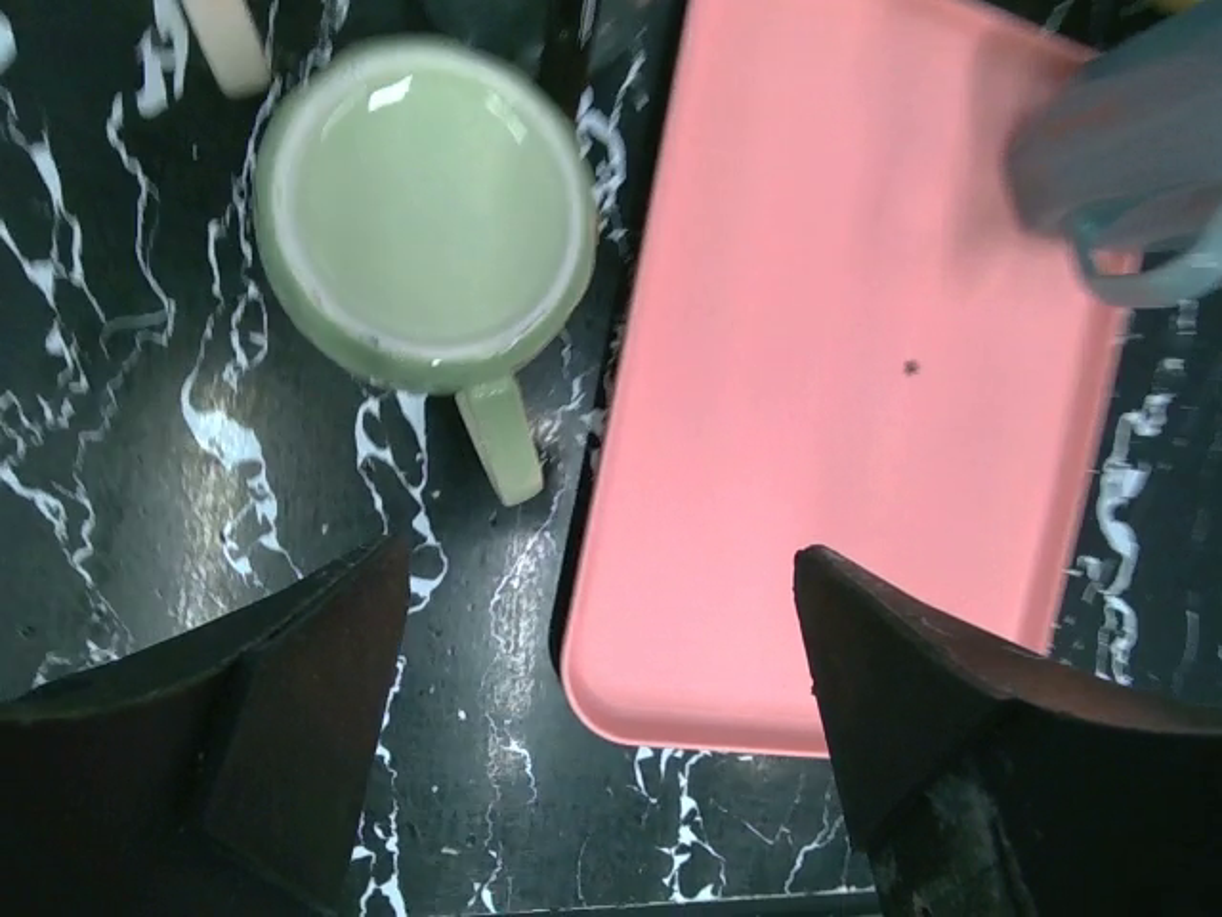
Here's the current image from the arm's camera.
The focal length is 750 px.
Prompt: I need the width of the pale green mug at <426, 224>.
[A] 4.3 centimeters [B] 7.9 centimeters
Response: [B] 7.9 centimeters

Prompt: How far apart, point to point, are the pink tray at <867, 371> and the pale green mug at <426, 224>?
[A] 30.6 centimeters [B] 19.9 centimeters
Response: [B] 19.9 centimeters

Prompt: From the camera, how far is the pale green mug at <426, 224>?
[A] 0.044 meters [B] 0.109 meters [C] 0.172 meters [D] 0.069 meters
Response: [C] 0.172 meters

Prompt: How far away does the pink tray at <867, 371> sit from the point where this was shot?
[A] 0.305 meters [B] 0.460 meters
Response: [A] 0.305 meters

